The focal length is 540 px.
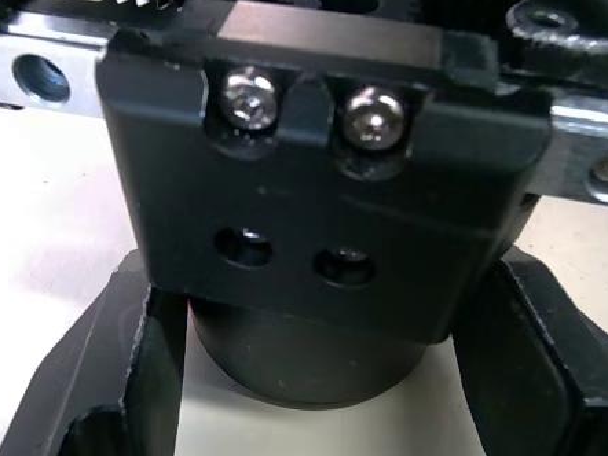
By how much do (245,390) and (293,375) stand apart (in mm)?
19

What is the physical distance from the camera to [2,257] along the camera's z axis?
0.11 m

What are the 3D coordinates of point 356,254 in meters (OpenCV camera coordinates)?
(0.006, 0.003, 0.059)

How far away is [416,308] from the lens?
59mm

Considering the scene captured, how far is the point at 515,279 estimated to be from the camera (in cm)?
7.2

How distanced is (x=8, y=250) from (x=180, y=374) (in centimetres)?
5.7

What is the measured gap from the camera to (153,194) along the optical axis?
5.3 cm

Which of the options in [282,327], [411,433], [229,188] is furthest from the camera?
[411,433]

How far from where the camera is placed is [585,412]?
59 mm

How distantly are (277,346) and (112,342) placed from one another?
0.02 meters

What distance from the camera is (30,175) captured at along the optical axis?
0.406ft

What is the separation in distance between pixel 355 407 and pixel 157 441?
40 mm

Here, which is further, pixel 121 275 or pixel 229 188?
pixel 121 275

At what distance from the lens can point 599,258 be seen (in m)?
0.12

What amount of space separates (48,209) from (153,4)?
2.93 inches

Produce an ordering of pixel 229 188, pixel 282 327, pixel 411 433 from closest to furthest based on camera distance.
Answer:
pixel 229 188, pixel 282 327, pixel 411 433

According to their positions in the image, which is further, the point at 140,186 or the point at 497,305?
the point at 497,305

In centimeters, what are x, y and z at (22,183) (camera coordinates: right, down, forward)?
(-6.6, -1.0, 12.2)

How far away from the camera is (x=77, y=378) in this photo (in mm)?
59

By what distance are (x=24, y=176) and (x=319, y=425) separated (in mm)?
88

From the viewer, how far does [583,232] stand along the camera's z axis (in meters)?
0.12

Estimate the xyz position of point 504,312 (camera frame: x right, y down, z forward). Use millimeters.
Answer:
(26, 11, 71)
